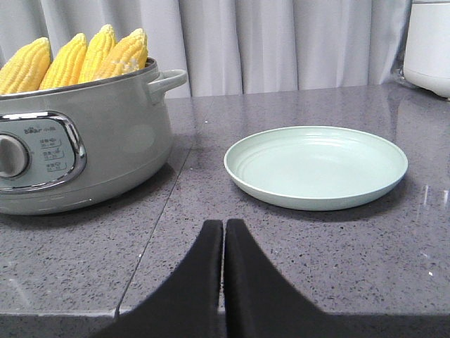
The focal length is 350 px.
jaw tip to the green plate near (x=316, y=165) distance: 31.9 cm
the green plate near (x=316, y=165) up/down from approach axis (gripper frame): down 8.8 cm
